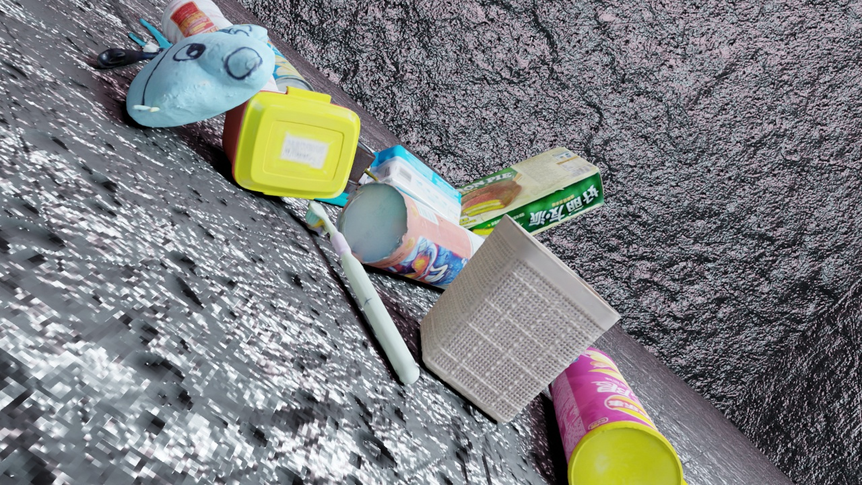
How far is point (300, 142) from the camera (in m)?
0.441
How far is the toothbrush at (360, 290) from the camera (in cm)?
42.4
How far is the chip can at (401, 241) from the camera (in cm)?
58.7
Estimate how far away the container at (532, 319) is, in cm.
44.1
